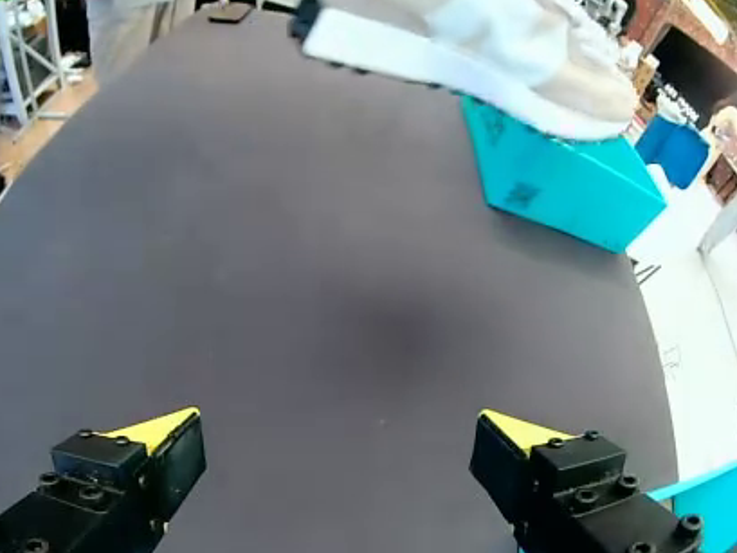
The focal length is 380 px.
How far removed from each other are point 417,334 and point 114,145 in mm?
447

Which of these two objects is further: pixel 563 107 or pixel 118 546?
pixel 563 107

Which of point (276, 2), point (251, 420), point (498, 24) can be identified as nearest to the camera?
point (498, 24)

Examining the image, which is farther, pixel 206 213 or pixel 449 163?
pixel 449 163

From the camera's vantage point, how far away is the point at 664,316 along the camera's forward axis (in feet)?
5.417

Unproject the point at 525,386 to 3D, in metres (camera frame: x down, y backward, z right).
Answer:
(0.117, -0.374, 0.171)

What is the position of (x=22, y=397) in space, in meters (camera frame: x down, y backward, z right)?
(0.106, -0.214, -0.298)

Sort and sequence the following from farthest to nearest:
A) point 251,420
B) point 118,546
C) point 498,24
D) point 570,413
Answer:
point 570,413 > point 251,420 > point 498,24 > point 118,546

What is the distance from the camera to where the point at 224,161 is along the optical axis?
43.1cm

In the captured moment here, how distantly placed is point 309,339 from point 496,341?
20.3 centimetres

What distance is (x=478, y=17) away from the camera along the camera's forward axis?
0.614ft

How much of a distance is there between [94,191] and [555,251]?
0.626m

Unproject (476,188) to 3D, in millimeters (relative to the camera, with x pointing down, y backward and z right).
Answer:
(-132, -544, 163)

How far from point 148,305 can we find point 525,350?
1.297ft

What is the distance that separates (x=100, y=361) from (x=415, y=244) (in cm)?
35.4

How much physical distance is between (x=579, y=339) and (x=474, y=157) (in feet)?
1.091

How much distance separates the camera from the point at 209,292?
1.088 feet

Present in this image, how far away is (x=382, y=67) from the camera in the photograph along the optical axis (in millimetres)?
217

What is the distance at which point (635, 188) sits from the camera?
1.509 ft

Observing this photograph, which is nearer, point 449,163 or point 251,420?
point 251,420

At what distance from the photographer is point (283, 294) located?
35.4 centimetres

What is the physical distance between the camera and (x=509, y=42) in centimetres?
19.9

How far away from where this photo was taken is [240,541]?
0.223m
